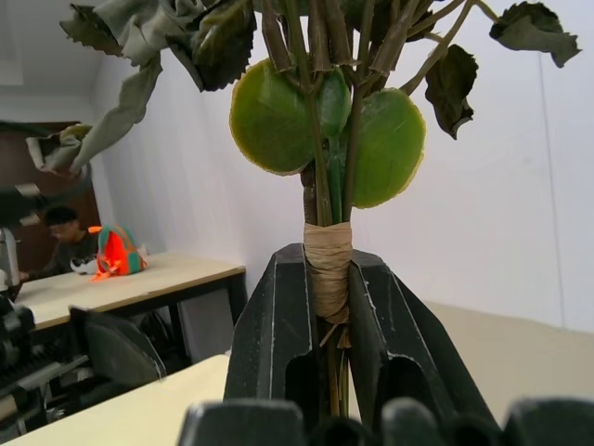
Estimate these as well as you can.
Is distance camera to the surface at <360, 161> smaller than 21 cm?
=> Yes
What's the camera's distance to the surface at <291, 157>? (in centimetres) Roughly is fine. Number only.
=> 9
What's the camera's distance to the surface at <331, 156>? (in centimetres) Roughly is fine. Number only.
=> 9
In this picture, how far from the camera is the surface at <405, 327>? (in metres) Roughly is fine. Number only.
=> 0.06
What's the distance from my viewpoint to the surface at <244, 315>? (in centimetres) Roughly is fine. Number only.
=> 7
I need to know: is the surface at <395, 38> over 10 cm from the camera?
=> No
